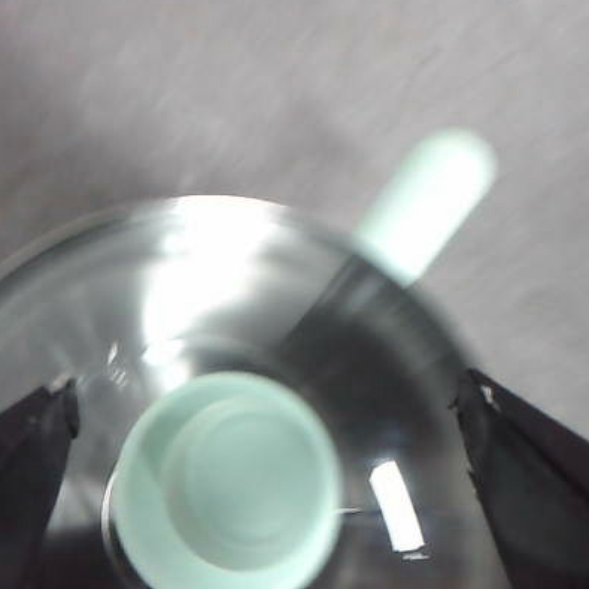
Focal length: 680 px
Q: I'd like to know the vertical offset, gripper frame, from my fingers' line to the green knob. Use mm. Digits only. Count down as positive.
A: 21
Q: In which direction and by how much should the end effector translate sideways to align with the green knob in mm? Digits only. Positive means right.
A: -9
